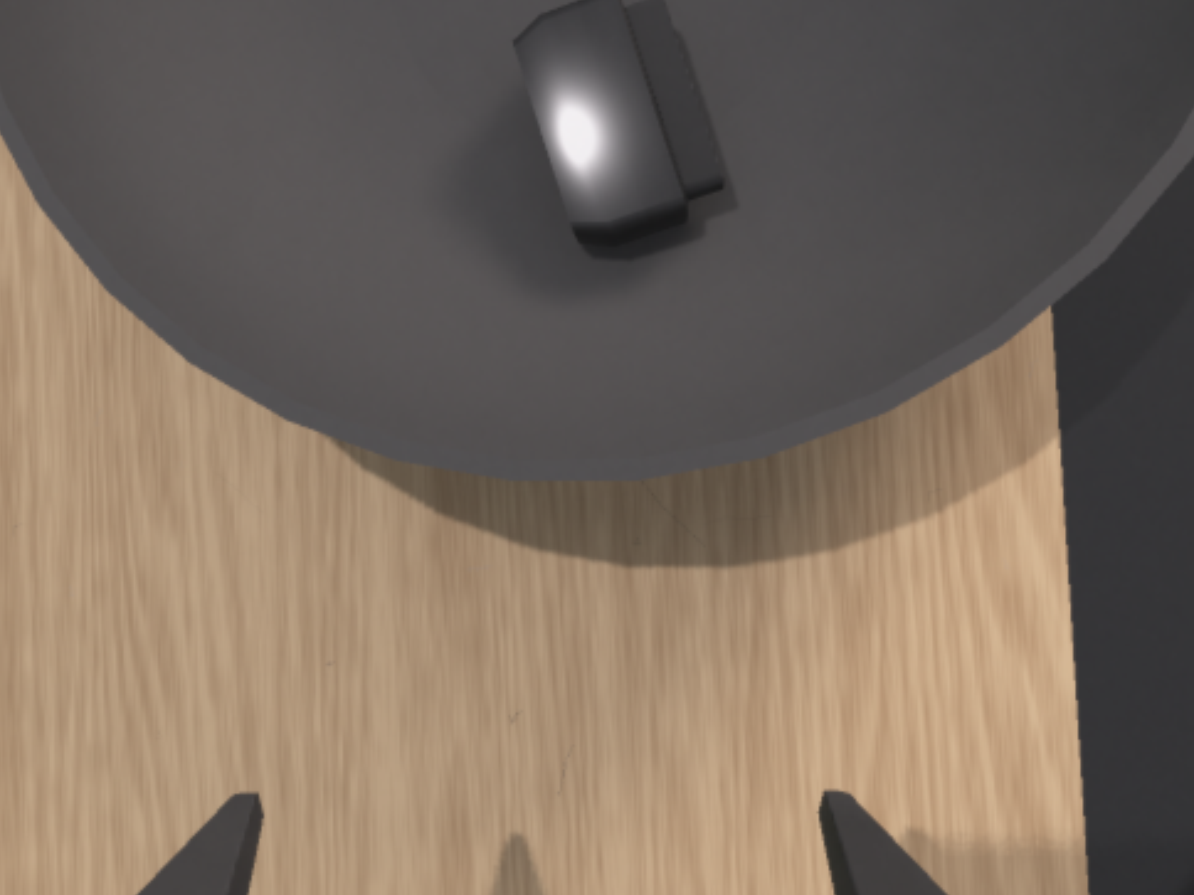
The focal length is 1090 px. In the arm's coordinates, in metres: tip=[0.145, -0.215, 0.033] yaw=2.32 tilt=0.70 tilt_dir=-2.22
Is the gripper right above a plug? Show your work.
Plug: at (617, 117)
Where the gripper would land if it went straight down: (595, 692)
Error right in the image: about 0.006 m
Error up in the image: about 0.099 m
Image right, in the arm's axes = (cos(yaw), sin(yaw)) = (cos(2.32), sin(2.32)) = (-0.681, 0.732)
Image up, in the arm's axes = (-sin(yaw), cos(yaw)) = (-0.732, -0.681)
Move = error right * image right + error up * image up = 0.006 * (-0.681, 0.732) + 0.099 * (-0.732, -0.681) = (-0.077, -0.063) m
Target = tip + move = (0.145, -0.215) + (-0.077, -0.063) = (0.068, -0.278) m
Distance to move = sqrt((-0.077)^2 + (-0.063)^2) = 0.099 m
Lined up (within 0.02 m)? 0.099 >= 0.02, so no
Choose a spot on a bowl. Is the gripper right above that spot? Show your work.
Bowl: at (400, 178)
Where the gripper would land if it went straight down: (595, 692)
Error right in the image: about -0.035 m
Error up in the image: about 0.094 m
Image right, in the arm's axes = (cos(yaw), sin(yaw)) = (cos(2.32), sin(2.32)) = (-0.681, 0.732)
Image up, in the arm's axes = (-sin(yaw), cos(yaw)) = (-0.732, -0.681)
Move = error right * image right + error up * image up = -0.035 * (-0.681, 0.732) + 0.094 * (-0.732, -0.681) = (-0.045, -0.090) m
Target = tip + move = (0.145, -0.215) + (-0.045, -0.090) = (0.100, -0.305) m
Distance to move = sqrt((-0.045)^2 + (-0.090)^2) = 0.101 m
Lined up (within 0.02 m)? 0.101 >= 0.02, so no
